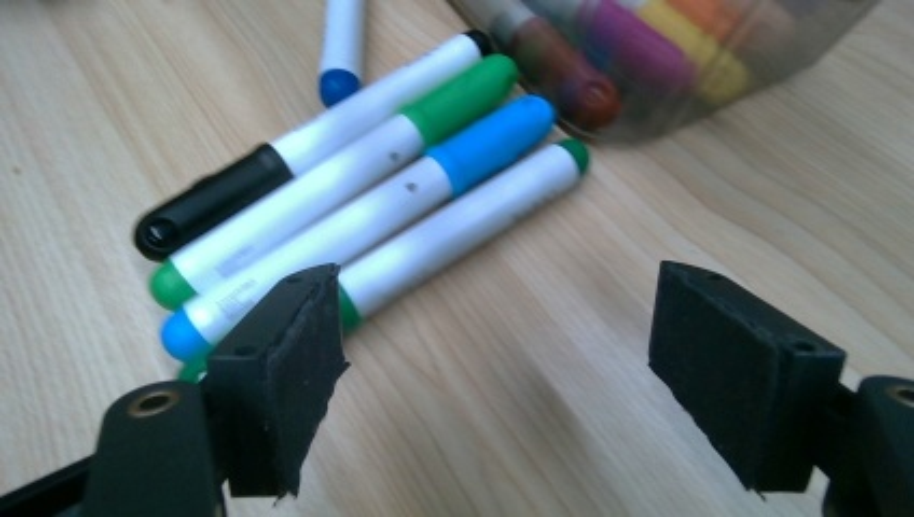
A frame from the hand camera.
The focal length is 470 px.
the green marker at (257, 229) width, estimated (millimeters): 14
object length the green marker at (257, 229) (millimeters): 132
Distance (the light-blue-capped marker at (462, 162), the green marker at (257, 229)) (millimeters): 63
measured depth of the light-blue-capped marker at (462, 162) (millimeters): 143
